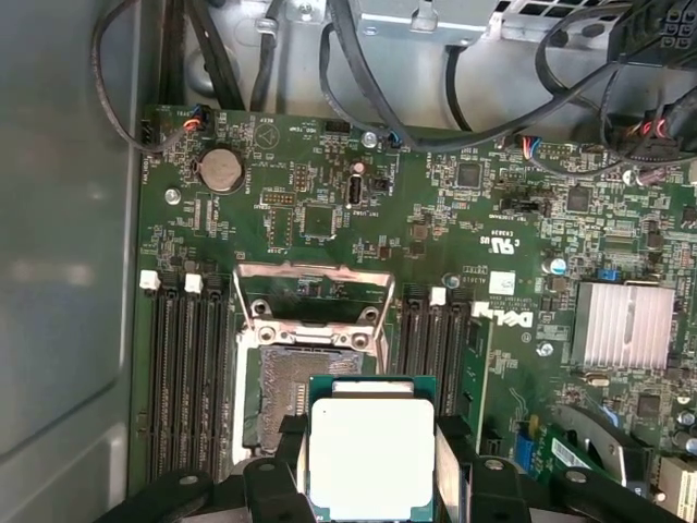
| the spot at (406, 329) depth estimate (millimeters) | 220 |
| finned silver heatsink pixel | (623, 325) |
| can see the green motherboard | Yes. |
